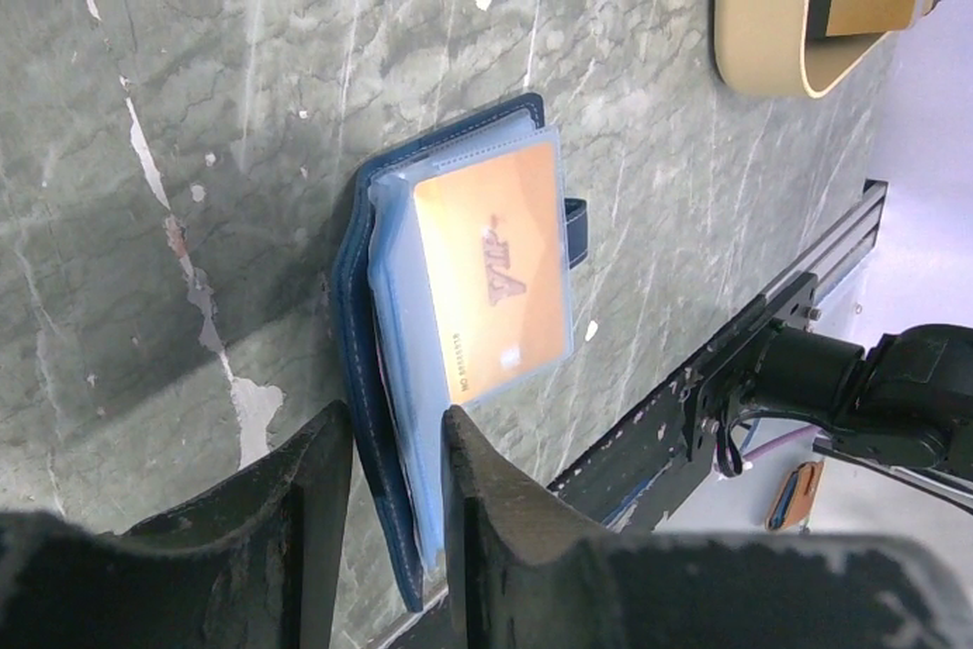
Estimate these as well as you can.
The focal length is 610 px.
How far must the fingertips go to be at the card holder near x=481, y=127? 106 mm
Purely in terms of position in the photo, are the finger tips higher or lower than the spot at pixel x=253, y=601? Higher
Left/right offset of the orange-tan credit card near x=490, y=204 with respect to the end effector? Right 28 mm
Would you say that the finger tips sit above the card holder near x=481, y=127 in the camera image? No
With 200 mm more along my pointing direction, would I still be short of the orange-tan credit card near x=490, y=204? No
